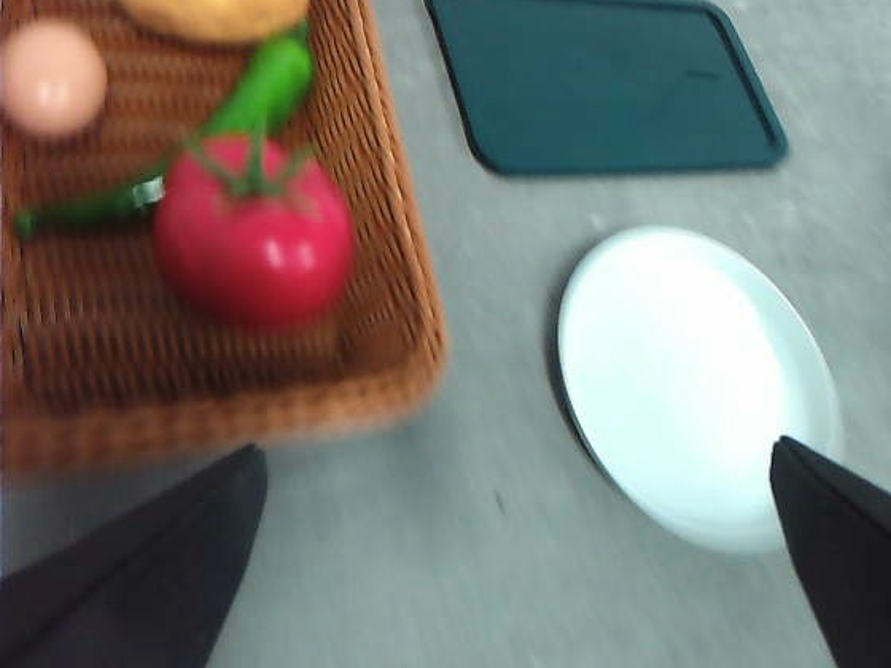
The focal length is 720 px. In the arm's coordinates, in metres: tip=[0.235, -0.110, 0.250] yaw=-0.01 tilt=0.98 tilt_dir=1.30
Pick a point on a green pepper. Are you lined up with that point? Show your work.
Green pepper: at (256, 96)
Spot straight below the gripper: (334, 641)
Gap right in the picture: about -0.076 m
Gap up in the picture: about 0.228 m
Picture right, in the arm's axes = (cos(yaw), sin(yaw)) = (cos(-0.01), sin(-0.01)) = (1.000, -0.010)
Picture up, in the arm's axes = (-sin(yaw), cos(yaw)) = (0.010, 1.000)
Move = gap right * picture right + gap up * picture up = -0.076 * (1.000, -0.010) + 0.228 * (0.010, 1.000) = (-0.074, 0.229) m
New position = tip + move = (0.235, -0.110) + (-0.074, 0.229) = (0.161, 0.119) m
Distance to move = sqrt((-0.074)^2 + 0.229^2) = 0.241 m
Lined up (within 0.02 m)? 0.241 >= 0.02, so no
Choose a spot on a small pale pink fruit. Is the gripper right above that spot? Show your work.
Small pale pink fruit: at (53, 78)
Spot straight below the gripper: (334, 641)
Gap right in the picture: about -0.155 m
Gap up in the picture: about 0.202 m
Picture right, in the arm's axes = (cos(yaw), sin(yaw)) = (cos(-0.01), sin(-0.01)) = (1.000, -0.010)
Picture up, in the arm's axes = (-sin(yaw), cos(yaw)) = (0.010, 1.000)
Move = gap right * picture right + gap up * picture up = -0.155 * (1.000, -0.010) + 0.202 * (0.010, 1.000) = (-0.153, 0.204) m
New position = tip + move = (0.235, -0.110) + (-0.153, 0.204) = (0.082, 0.094) m
Distance to move = sqrt((-0.153)^2 + 0.204^2) = 0.255 m
Lined up (within 0.02 m)? 0.255 >= 0.02, so no
